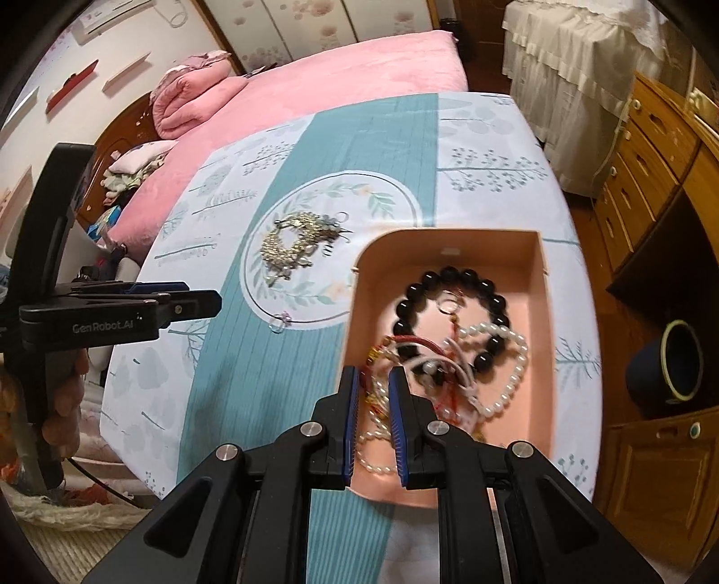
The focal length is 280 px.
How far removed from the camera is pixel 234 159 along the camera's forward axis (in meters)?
0.44

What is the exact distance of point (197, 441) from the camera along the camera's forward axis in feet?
0.71

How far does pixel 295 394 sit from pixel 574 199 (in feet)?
4.41

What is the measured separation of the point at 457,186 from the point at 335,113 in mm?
313

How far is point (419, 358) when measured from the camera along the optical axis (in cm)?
18.4

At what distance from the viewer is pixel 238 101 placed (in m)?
1.18

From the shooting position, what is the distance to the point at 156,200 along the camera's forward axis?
83.6cm

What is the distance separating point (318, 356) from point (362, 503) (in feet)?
0.40

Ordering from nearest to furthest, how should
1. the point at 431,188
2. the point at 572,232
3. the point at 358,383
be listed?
1. the point at 358,383
2. the point at 572,232
3. the point at 431,188

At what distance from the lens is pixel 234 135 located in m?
0.84

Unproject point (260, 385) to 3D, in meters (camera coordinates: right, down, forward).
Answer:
(-0.098, 0.068, 0.224)

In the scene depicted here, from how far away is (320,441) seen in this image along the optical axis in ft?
0.25

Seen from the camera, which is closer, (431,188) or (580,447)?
(580,447)

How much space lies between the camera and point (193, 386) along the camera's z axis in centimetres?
24.4

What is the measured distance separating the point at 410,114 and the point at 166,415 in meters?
0.53

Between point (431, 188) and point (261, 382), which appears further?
point (431, 188)

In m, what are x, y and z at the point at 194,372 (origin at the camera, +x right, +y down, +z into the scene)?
(-0.192, 0.068, 0.251)

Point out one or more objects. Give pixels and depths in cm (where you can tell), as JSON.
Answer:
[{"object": "black bead bracelet", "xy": [449, 309]}, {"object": "pink box", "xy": [545, 359], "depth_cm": 14.4}, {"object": "pink bed", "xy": [341, 72], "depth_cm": 87.4}, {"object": "pearl strand", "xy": [508, 364]}]
